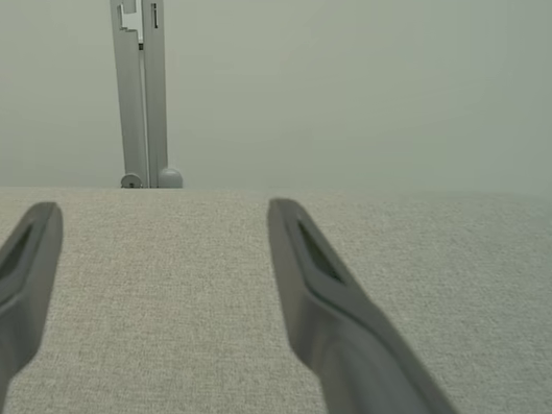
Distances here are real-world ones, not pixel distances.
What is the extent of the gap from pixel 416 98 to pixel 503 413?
53.7 cm

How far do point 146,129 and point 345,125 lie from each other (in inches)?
11.03

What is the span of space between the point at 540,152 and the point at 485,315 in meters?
0.537

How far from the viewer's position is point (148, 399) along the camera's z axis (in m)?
0.253

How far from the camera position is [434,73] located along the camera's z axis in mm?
746

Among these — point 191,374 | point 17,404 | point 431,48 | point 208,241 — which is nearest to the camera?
point 17,404

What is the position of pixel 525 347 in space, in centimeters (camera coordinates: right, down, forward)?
(13.5, 7.8, 33.0)

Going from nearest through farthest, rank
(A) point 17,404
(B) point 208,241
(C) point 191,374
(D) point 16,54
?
1. (A) point 17,404
2. (C) point 191,374
3. (B) point 208,241
4. (D) point 16,54

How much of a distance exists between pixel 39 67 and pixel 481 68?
59.8 centimetres

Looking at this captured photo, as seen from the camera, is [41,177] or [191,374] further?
[41,177]

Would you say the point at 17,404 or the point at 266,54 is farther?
the point at 266,54

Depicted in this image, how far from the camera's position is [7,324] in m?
0.075

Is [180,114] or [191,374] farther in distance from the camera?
[180,114]

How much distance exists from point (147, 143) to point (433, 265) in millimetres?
460

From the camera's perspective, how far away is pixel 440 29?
722 millimetres

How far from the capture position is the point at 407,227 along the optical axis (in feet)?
1.434

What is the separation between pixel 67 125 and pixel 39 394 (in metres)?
0.534

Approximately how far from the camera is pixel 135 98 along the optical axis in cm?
69.8

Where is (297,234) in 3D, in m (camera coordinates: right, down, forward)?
(0.004, 0.005, 0.105)

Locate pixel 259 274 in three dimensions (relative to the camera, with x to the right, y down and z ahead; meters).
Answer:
(-0.012, 0.045, 0.354)

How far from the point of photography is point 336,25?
702 millimetres

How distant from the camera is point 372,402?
0.074 m

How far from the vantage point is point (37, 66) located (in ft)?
2.158
